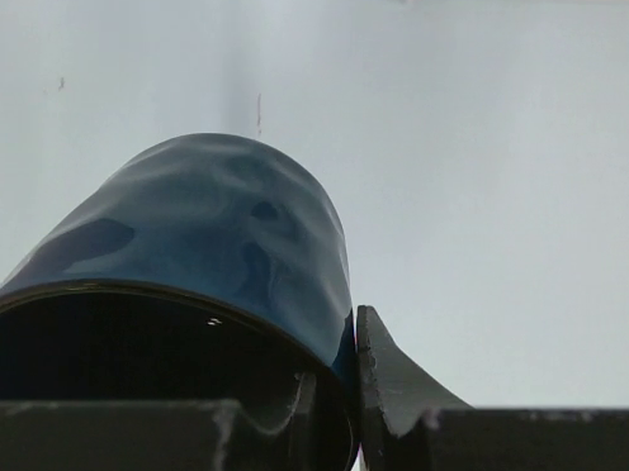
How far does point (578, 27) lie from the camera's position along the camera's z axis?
0.961ft

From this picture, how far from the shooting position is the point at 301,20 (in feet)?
1.045

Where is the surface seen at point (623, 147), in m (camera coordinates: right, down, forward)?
(0.196, -0.056, 0.303)

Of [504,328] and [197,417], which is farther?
[504,328]

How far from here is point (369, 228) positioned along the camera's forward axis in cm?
34.0

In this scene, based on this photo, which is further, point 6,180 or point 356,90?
point 6,180

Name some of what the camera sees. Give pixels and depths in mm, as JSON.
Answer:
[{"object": "half-hidden navy mug", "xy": [190, 243], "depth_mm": 100}]

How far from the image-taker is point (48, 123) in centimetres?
35.9

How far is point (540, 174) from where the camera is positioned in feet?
1.031

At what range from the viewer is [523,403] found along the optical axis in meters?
0.350

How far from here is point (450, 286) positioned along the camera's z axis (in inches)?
13.39

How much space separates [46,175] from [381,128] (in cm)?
24.1

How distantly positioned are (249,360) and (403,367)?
0.092m

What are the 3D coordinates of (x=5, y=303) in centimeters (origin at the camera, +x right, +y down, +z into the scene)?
(-5.6, 1.2, 9.2)

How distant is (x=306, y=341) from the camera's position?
0.097m

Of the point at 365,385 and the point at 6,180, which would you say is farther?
the point at 6,180

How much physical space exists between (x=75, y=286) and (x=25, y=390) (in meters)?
0.057

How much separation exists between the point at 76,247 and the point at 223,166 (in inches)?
1.85
